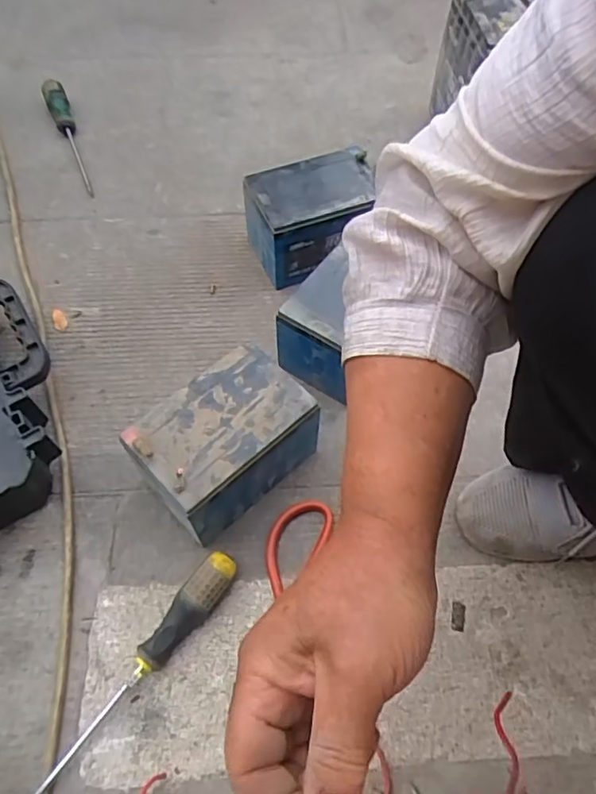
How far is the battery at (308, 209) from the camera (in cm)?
67.8
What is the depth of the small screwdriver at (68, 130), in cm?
81.5
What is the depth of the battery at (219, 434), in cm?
52.6
